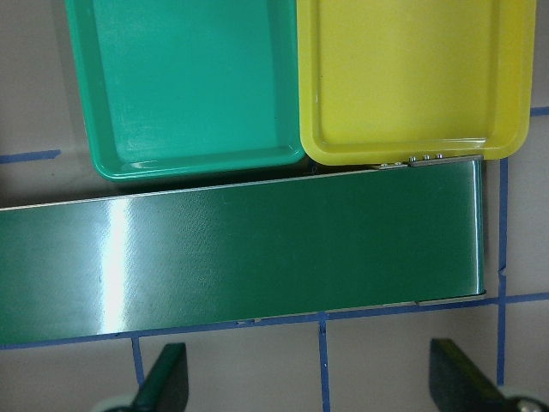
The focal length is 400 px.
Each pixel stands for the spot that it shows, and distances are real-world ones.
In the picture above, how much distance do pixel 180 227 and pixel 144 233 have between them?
3.9 cm

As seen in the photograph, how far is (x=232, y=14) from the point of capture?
1.493 feet

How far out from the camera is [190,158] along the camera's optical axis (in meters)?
0.477

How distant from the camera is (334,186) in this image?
42.0cm

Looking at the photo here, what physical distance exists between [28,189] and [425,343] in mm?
539

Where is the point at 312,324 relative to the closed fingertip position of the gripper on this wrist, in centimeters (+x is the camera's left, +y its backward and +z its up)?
(-3.5, -35.9, -9.7)

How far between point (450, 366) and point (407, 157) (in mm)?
363

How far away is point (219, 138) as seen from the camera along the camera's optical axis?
0.477 metres

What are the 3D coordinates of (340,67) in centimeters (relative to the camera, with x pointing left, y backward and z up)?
(-7.5, -46.7, 16.2)

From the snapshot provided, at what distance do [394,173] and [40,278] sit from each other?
1.296ft

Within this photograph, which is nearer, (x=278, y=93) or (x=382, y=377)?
(x=278, y=93)

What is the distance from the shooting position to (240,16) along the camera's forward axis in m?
0.456

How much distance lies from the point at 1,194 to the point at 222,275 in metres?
0.296

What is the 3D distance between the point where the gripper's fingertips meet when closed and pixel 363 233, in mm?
281

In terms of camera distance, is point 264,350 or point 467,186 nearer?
point 467,186

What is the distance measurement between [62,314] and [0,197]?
172 millimetres

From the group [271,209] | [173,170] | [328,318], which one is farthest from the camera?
[328,318]

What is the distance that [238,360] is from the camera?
52.5 cm

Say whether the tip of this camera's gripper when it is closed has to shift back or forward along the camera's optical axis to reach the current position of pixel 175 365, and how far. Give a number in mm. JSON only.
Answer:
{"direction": "back", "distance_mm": 30}

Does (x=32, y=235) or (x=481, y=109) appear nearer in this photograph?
(x=32, y=235)

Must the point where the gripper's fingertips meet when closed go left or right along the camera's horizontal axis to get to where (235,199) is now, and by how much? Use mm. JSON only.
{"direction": "left", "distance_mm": 55}

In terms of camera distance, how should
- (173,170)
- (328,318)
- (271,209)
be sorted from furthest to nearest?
(328,318) > (173,170) > (271,209)

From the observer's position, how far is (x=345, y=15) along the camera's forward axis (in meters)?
0.458

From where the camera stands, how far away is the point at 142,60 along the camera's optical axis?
46.0cm

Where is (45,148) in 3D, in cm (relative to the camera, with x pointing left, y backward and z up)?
(27.7, -47.7, 6.9)

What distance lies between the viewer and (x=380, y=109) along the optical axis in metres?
0.477

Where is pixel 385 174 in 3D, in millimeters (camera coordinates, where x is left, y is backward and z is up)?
(-115, -419, 33)
